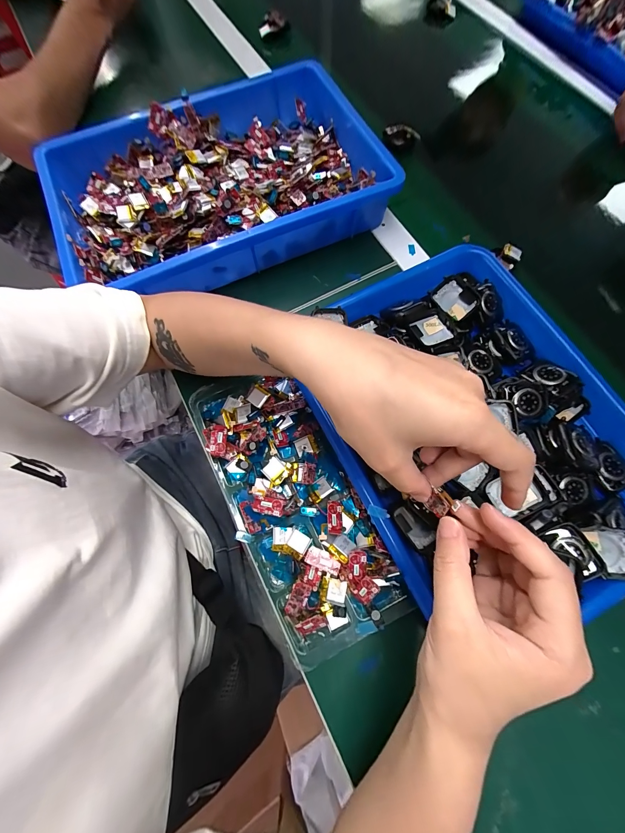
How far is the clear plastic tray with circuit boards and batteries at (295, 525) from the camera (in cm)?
27.5
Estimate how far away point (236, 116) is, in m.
0.324
